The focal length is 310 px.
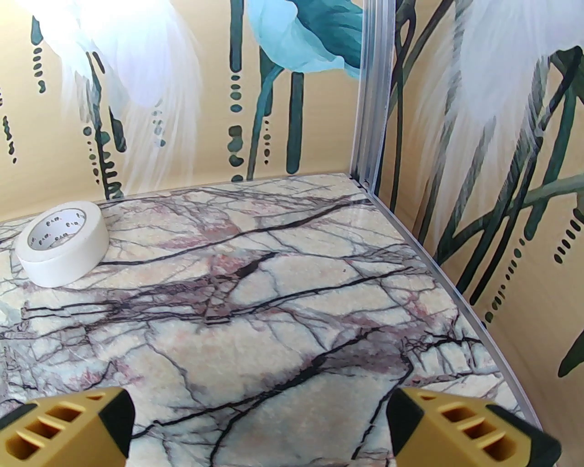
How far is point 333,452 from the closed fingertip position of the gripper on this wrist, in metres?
0.114

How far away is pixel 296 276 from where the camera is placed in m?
0.282

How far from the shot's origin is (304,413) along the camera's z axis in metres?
0.176

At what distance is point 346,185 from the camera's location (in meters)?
0.429

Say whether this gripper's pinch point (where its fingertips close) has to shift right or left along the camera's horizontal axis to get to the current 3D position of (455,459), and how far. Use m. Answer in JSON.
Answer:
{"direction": "right", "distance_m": 0.043}

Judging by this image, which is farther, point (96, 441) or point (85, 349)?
point (85, 349)

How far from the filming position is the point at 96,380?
18.6cm

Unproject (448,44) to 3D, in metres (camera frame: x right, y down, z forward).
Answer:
(0.221, -0.230, 0.255)

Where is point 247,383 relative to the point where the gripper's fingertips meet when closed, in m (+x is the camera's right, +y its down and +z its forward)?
(-0.014, 0.053, 0.106)

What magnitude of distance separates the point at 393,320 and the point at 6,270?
0.438 meters

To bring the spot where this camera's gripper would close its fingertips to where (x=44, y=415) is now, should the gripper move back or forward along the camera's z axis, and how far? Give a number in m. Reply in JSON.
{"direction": "back", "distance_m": 0.034}

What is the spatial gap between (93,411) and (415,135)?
438 millimetres

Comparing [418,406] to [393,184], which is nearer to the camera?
[418,406]

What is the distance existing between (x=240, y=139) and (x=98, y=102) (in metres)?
0.218

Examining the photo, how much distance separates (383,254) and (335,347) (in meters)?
0.130

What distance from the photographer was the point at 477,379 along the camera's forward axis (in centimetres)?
17.8

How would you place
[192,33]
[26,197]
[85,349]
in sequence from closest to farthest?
[85,349] < [192,33] < [26,197]

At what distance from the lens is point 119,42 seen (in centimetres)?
30.3

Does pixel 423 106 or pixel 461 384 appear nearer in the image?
pixel 461 384

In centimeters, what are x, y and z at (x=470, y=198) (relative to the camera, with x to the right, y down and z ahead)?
(23.6, -4.4, 28.8)

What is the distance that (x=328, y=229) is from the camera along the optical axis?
0.341 m

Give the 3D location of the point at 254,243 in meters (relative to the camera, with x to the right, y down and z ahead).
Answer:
(-0.010, 0.007, 0.322)

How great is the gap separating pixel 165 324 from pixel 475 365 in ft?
0.866

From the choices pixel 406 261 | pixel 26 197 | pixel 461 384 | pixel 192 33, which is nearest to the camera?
pixel 461 384

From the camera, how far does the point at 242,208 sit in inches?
14.82

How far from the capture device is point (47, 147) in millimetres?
354

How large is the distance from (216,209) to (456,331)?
30.0cm
